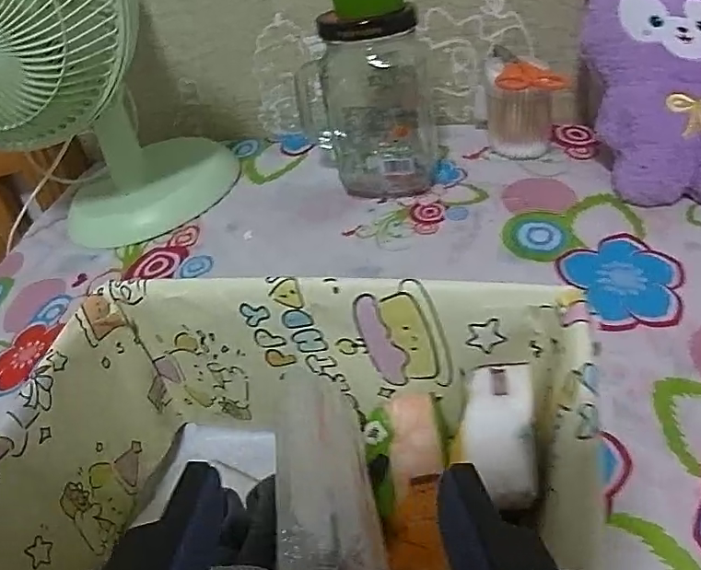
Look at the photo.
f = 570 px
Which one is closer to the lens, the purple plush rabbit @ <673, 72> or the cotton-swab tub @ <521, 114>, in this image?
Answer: The purple plush rabbit.
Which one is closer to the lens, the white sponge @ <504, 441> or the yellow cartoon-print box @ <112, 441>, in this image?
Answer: The white sponge.
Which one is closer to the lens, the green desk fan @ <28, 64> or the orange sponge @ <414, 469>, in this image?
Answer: The orange sponge.
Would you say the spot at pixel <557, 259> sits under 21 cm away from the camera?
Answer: No.
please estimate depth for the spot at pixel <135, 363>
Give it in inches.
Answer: About 9.4 in.
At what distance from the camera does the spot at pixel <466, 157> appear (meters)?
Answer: About 0.474 m.
